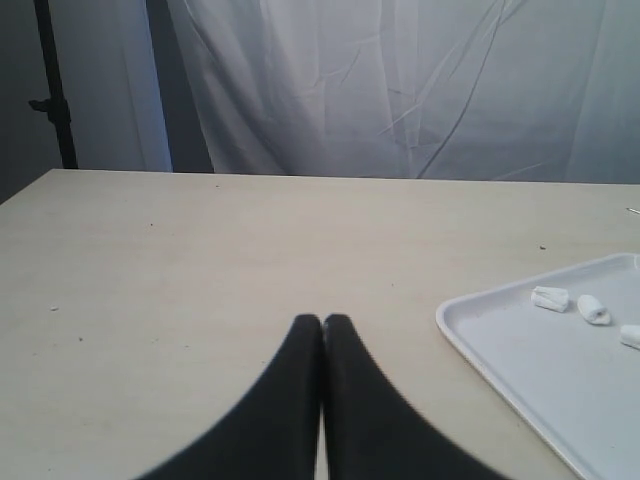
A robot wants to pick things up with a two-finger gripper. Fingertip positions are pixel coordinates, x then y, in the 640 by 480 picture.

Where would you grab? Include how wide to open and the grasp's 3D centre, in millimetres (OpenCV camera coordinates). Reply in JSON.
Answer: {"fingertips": [[571, 329], [620, 308]], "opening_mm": 61, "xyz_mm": [233, 84, 417]}

